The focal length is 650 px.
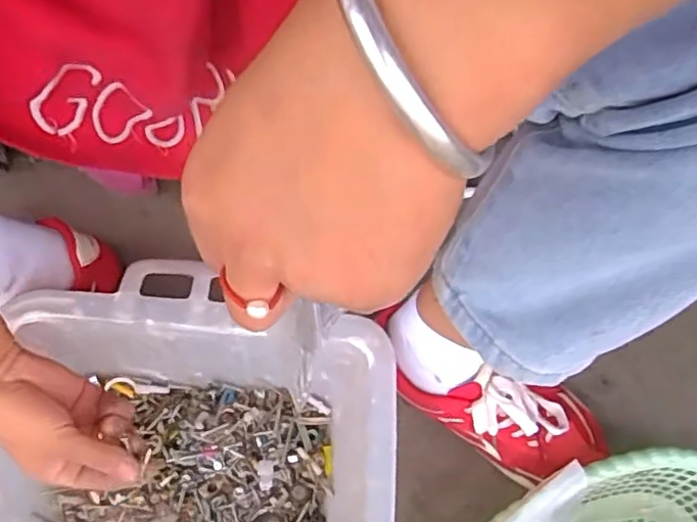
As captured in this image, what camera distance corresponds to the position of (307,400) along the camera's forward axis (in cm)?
58.2

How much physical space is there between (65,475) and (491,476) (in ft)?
1.156

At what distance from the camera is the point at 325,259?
0.186 metres

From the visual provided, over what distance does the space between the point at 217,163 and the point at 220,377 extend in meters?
0.411

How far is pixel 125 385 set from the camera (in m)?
0.571

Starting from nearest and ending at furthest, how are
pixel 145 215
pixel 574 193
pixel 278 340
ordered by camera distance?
pixel 574 193 < pixel 278 340 < pixel 145 215

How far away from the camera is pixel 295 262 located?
18.9 cm

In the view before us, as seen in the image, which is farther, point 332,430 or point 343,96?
point 332,430

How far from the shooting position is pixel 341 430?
1.787 ft

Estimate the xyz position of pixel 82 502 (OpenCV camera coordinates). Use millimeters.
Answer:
(-229, 207, 532)

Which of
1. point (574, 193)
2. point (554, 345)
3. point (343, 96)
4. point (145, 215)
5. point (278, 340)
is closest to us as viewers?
point (343, 96)

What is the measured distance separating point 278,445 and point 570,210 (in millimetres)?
346

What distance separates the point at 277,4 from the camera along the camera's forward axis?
0.384 metres

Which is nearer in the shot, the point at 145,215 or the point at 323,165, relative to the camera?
the point at 323,165

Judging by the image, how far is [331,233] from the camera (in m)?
0.181

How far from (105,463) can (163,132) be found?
0.256 meters

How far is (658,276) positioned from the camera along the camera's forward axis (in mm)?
333

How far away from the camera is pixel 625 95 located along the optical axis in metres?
0.254

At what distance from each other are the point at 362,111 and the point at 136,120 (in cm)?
39.6

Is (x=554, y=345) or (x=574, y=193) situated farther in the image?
(x=554, y=345)

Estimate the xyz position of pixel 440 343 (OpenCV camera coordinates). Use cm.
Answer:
(7.1, 6.5, 49.5)

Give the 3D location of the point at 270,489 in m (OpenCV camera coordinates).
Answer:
(-0.069, 0.201, 0.546)

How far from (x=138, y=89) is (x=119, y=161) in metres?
0.080
